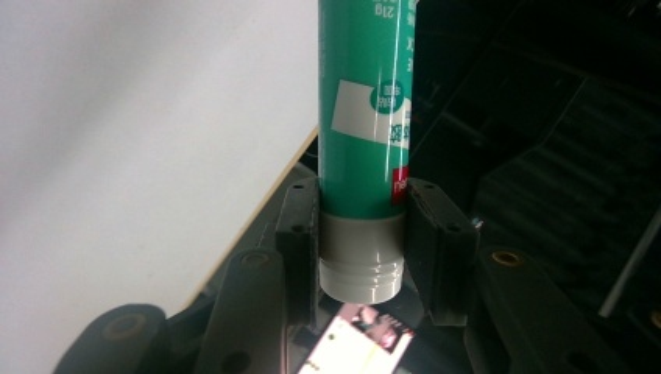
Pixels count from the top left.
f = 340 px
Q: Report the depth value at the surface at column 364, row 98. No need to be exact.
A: About 8 cm.
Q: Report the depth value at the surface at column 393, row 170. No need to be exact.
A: About 8 cm.
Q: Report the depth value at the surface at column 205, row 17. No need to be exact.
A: About 18 cm.
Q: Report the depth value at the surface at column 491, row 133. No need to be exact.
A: About 187 cm.
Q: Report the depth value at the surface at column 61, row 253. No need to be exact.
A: About 19 cm.
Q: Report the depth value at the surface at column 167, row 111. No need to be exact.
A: About 19 cm.
